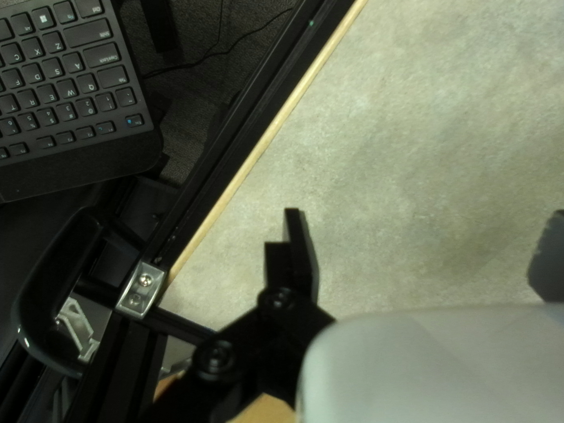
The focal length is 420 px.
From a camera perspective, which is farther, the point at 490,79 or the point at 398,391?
the point at 490,79

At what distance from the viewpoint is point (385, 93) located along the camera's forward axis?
22.5cm

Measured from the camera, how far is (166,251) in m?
0.267

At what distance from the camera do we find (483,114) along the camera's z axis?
236mm

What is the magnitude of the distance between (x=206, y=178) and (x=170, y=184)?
0.994 m

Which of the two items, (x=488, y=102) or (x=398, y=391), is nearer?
(x=398, y=391)

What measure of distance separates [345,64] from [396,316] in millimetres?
163

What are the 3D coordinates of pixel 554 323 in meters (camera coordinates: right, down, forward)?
(0.050, 0.021, 0.082)

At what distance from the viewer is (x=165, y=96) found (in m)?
1.083

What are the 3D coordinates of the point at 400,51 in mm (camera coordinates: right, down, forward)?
(59, -80, 215)

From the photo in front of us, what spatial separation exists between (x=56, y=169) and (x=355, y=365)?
0.415 m

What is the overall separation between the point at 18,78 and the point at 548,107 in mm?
394

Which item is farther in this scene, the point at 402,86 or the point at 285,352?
the point at 402,86

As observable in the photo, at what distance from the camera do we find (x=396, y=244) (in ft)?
0.903

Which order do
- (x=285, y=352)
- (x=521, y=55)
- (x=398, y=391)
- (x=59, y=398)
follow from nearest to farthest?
(x=398, y=391)
(x=285, y=352)
(x=521, y=55)
(x=59, y=398)

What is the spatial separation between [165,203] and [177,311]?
34.88 inches

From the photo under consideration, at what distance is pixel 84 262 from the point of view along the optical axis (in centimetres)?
33.6

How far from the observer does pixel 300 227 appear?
0.133 m

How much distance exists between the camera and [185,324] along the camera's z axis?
28.8 centimetres

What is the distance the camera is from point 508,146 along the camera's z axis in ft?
0.810

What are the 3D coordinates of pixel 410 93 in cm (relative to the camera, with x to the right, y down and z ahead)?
(6.7, -6.2, 22.6)

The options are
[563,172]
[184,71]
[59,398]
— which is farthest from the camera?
[184,71]

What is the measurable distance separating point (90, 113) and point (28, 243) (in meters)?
0.503
